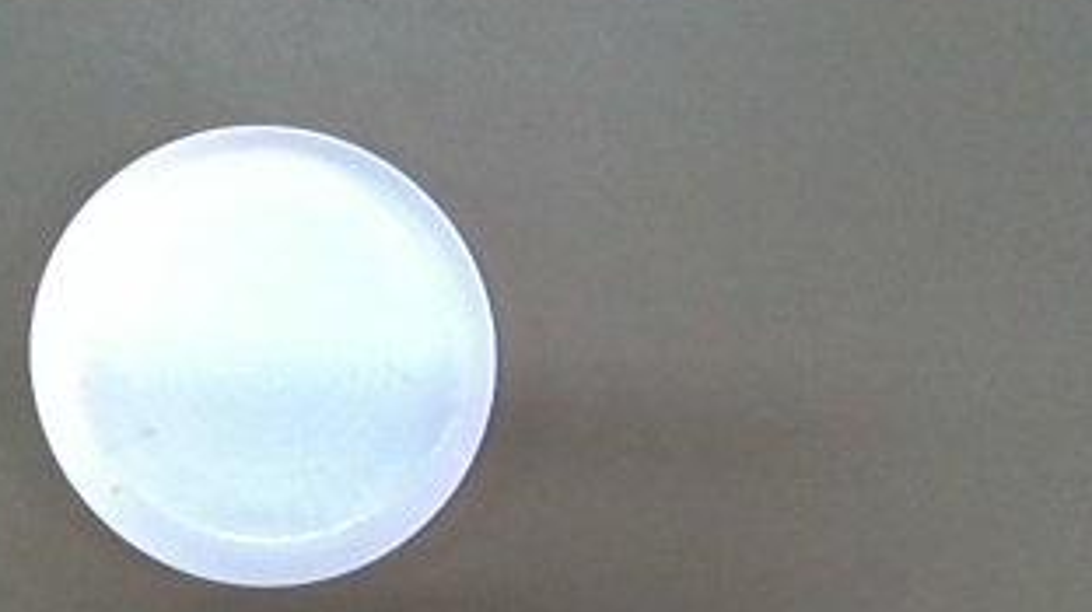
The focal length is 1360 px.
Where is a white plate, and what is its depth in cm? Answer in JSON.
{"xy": [264, 326], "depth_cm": 54.6}
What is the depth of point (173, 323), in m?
0.546
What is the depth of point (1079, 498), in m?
0.557
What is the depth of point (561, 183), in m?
0.534
